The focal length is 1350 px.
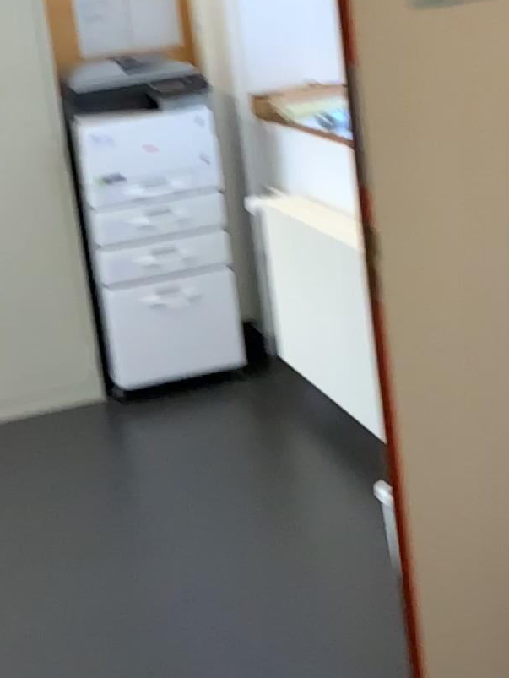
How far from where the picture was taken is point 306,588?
3418 millimetres

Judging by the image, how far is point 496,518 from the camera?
9.03 feet

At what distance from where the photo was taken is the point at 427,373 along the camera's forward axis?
2.60 metres

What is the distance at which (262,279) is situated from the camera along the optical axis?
4675 millimetres

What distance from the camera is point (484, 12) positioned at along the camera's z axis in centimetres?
247

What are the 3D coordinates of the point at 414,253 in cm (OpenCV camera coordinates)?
(30, -16, 252)

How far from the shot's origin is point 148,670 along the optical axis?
3.12 meters

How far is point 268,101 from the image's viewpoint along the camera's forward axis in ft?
15.7

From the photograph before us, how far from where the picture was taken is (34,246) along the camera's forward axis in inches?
194

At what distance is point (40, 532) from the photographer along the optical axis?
388 centimetres
